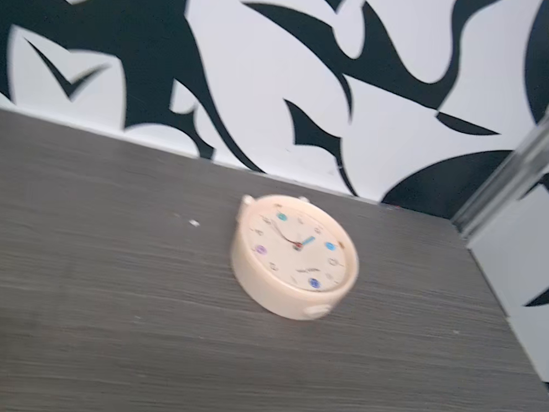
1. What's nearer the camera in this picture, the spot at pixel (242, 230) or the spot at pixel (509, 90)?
It looks like the spot at pixel (242, 230) is nearer.
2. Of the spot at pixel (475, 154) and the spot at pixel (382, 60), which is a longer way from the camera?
The spot at pixel (475, 154), it's more distant.
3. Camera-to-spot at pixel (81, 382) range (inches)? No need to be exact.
Estimated at 9in.
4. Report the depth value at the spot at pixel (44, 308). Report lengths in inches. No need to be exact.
Maybe 10in.
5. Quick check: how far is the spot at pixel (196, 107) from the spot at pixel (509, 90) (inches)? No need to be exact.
roughly 16in
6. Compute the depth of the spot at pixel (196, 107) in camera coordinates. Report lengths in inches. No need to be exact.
About 18in from the camera.
